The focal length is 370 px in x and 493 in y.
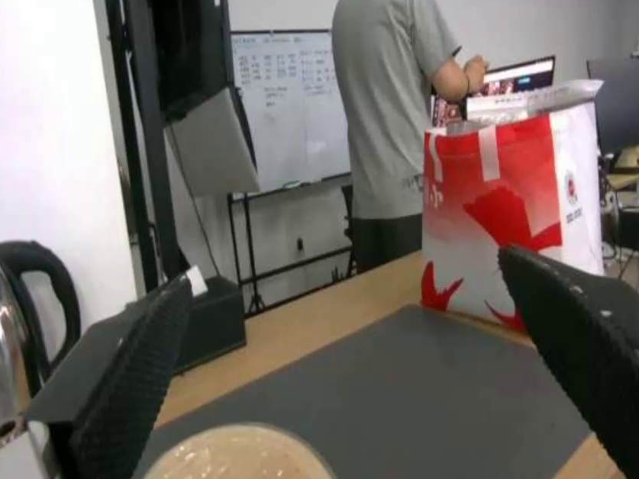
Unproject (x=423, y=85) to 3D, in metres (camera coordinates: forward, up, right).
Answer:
(1.293, 0.402, 0.363)

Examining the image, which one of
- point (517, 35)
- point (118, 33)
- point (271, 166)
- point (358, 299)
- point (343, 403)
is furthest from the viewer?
point (517, 35)

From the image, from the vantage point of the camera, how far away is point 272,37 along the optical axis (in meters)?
2.754

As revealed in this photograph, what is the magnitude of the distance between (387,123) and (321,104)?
1.811m

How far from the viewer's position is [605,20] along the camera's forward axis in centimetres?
470.6

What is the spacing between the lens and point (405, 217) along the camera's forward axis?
1.250 m

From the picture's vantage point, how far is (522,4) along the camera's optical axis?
3.997m

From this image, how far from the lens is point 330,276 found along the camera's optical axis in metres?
3.321

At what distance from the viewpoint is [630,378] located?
0.077 m

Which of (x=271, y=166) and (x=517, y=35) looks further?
(x=517, y=35)

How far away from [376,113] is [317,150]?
1.758 m

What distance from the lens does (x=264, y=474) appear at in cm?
37.7

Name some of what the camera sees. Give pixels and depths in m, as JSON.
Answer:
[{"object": "bowl", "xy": [240, 469], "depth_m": 0.385}]

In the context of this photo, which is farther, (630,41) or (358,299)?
(630,41)

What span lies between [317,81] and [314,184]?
621 millimetres

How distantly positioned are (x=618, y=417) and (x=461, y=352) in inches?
23.66

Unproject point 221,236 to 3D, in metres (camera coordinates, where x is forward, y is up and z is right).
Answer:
(2.952, 0.021, -0.776)

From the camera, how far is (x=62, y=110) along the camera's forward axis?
25.73 inches
